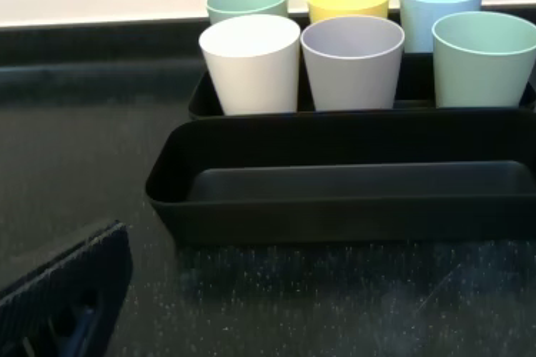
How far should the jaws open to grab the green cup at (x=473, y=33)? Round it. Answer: Around 0.07 m across.
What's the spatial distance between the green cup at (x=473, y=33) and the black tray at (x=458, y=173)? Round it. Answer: approx 0.11 m
